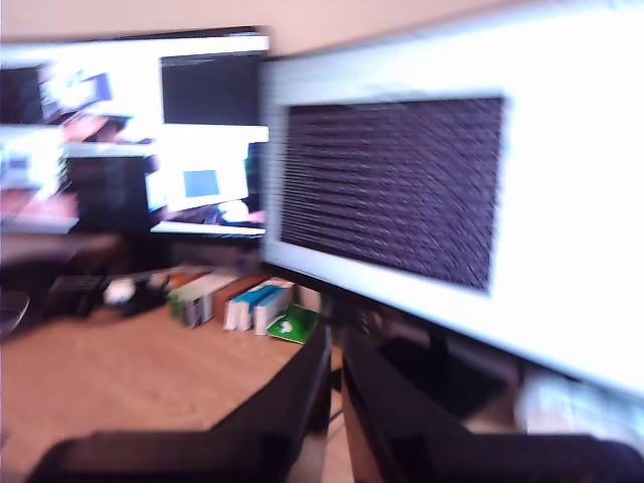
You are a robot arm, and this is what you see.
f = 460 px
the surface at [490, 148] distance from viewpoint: 447 mm
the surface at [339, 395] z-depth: 590 mm
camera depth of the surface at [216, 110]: 791 mm
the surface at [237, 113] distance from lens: 784 mm
